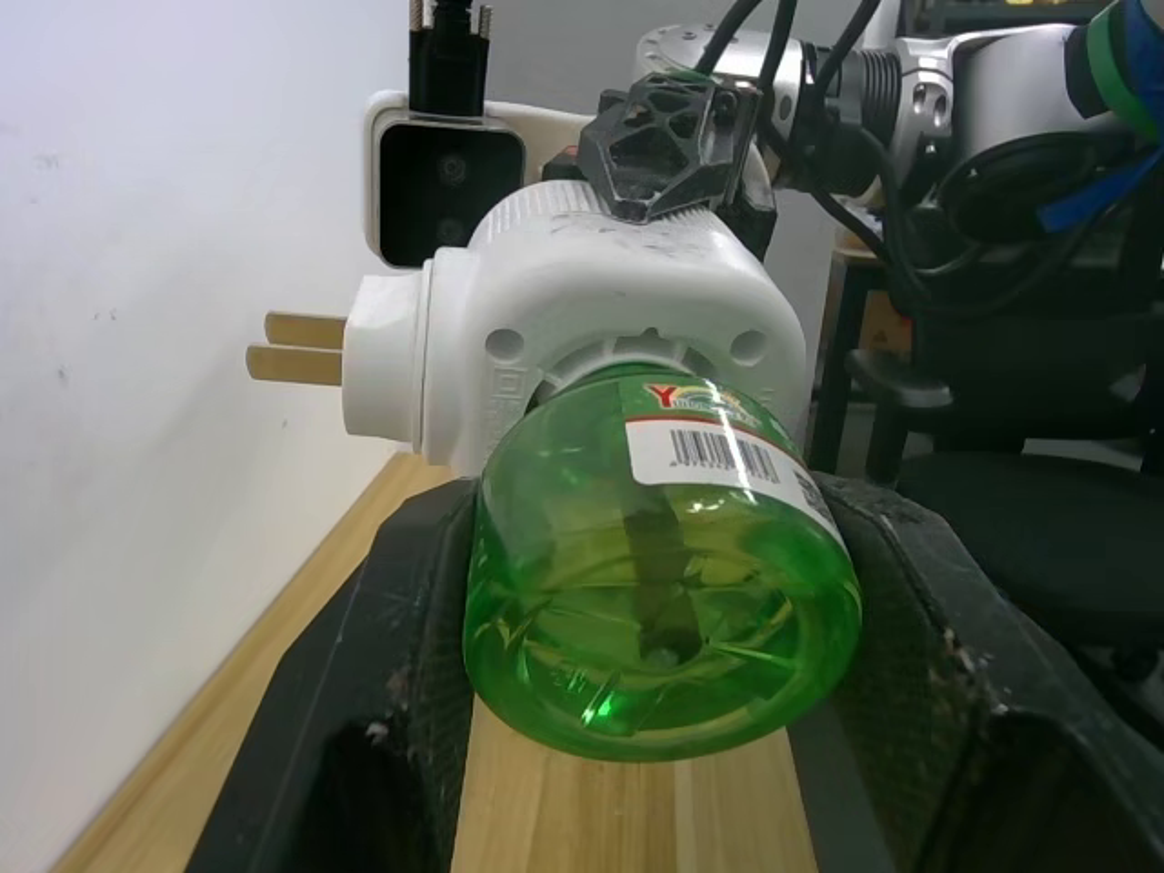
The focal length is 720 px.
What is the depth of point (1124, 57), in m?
0.23
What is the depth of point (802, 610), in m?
0.07
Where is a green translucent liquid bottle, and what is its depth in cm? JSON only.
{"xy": [664, 601], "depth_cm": 7.3}
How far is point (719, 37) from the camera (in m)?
0.24
